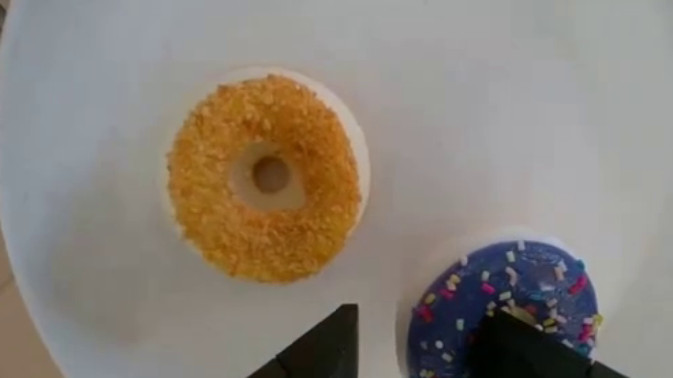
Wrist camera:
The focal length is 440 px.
Measure the width of the orange mini donut from the image.
=> Approximately 3.9 cm.
Tell me the distance from the viewpoint to the white plate at (580,119).
=> Approximately 13.2 cm.
How far is the orange mini donut from where the picture was taken?
=> Approximately 9.5 cm.
